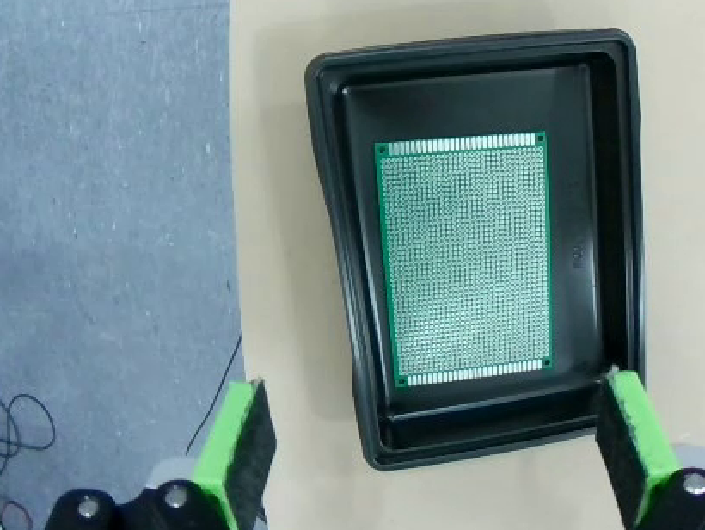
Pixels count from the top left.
<question>Is the pale grey-green BCB more than 7 in wide, edge to edge? (Y/N)</question>
<answer>N</answer>
<question>What is the maximum extent of the pale grey-green BCB (inches)? Tell me briefly.</question>
<answer>Maybe 4.6 in.</answer>
<question>How far away does the pale grey-green BCB sit from the point where this was shot (inches)? Tell me briefly.</question>
<answer>11.3 in or so.</answer>
